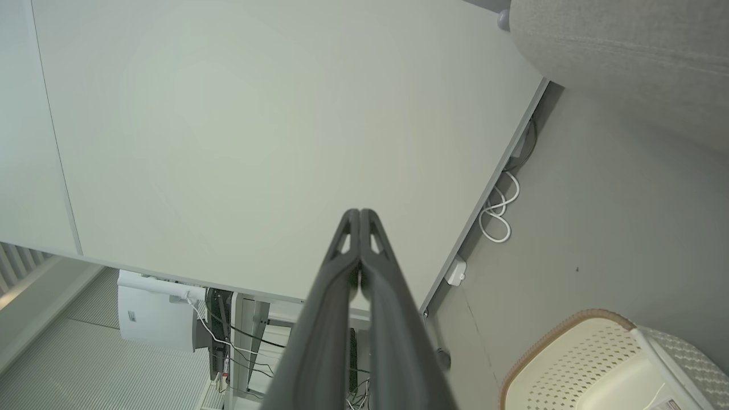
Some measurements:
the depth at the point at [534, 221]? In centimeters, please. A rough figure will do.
69cm
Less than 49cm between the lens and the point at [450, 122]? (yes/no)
no
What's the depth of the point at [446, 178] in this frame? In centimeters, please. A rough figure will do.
78cm
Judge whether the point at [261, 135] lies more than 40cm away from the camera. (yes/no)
yes
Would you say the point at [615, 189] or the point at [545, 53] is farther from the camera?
the point at [615, 189]
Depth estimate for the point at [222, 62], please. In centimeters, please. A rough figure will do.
62cm
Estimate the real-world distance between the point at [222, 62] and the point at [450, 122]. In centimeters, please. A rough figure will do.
55cm
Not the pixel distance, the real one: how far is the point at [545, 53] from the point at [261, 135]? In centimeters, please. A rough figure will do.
61cm
